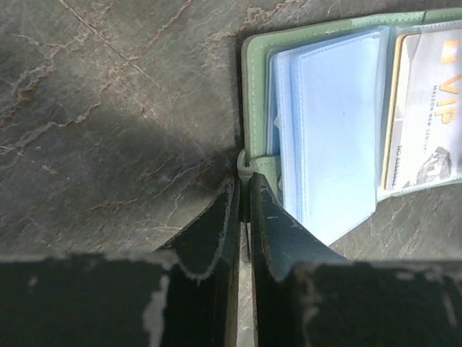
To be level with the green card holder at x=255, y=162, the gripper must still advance 0.6 cm.
